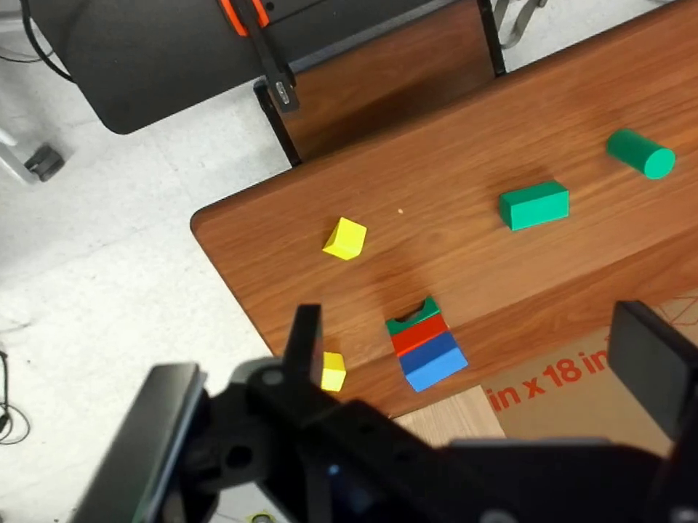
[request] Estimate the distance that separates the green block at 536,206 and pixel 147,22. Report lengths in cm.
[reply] Around 38.5 cm.
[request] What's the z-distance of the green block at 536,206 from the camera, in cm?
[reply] Around 51.9 cm.
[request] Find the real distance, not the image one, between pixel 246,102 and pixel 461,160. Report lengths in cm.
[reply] Around 81.3 cm.
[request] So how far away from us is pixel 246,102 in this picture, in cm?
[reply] Around 121.0 cm.
